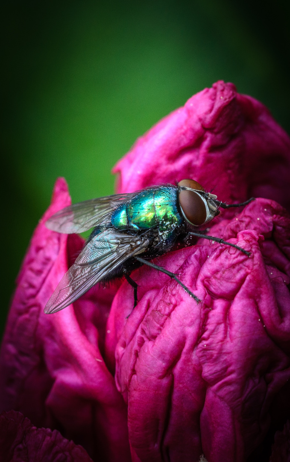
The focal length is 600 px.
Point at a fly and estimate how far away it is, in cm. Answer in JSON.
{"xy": [131, 235], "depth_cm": 3.3}
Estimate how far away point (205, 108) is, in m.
0.034
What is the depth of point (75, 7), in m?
0.039
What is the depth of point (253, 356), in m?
0.028
